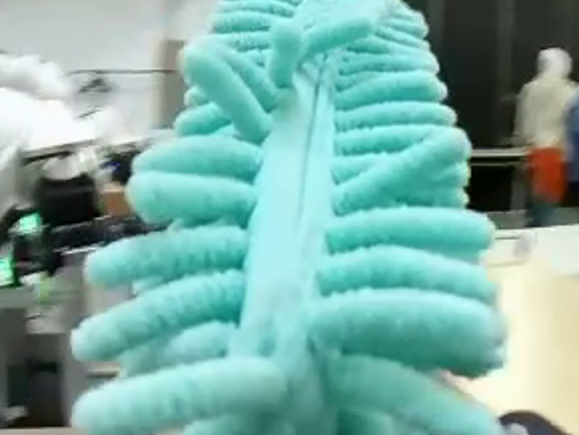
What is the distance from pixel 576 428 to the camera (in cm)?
32.5

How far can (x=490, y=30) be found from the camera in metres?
6.50

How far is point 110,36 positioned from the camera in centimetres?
511.3

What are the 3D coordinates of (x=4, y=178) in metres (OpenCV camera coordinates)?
(-0.319, -0.039, 0.764)

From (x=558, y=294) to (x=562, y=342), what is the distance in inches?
4.33

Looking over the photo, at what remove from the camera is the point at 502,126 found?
6800 mm

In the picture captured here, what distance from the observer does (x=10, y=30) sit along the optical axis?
495.7 centimetres

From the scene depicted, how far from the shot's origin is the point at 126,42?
16.880 ft

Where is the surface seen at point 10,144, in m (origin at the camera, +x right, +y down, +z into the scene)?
(-0.308, -0.076, 0.751)

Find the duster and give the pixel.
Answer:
(296, 264)

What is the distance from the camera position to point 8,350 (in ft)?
7.97

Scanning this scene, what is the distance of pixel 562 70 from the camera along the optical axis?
17.952 feet

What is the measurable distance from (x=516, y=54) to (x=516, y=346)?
21.930ft
